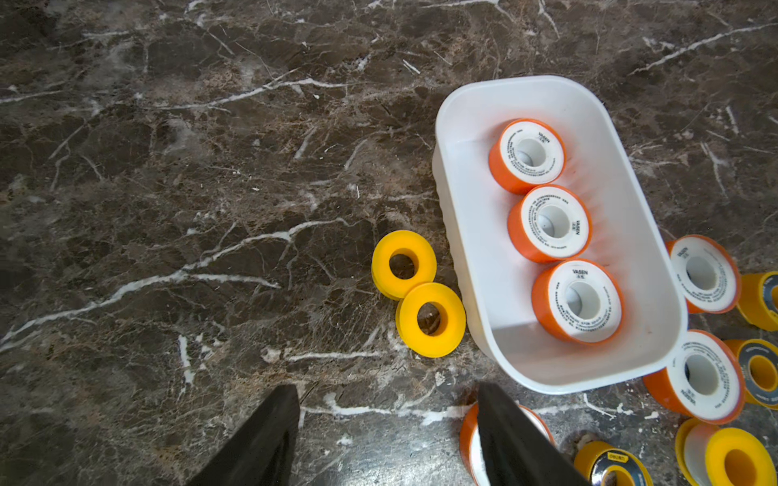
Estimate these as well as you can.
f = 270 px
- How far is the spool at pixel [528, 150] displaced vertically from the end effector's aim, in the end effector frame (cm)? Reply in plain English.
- The vertical component of the spool at pixel [528, 150]'s offset from the gripper axis, in the wrist image, is 4 cm up.
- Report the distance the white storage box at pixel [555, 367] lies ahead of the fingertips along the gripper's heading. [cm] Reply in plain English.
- Along the tool axis, the white storage box at pixel [555, 367] sits beyond the tool tip by 9 cm.
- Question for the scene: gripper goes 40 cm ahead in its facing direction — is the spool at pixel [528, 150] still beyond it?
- nope
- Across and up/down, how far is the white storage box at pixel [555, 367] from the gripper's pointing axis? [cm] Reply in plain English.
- The sideways and vertical offset from the gripper's axis to the white storage box at pixel [555, 367] is 14 cm right and 10 cm down.
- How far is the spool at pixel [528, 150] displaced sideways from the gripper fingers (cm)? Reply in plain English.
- I need to move sideways to line up with the spool at pixel [528, 150], and the move is 15 cm right.
